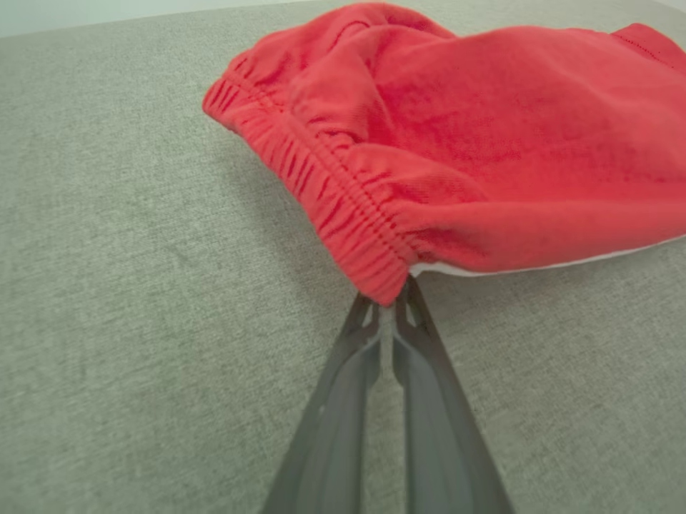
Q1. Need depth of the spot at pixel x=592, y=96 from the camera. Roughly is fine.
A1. Roughly 5 inches

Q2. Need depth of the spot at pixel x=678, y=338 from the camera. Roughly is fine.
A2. Roughly 5 inches

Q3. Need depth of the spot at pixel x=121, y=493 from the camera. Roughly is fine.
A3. Roughly 4 inches

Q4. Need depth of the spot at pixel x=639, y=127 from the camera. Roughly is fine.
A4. Roughly 5 inches

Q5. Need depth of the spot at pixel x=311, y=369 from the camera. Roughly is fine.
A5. Roughly 4 inches

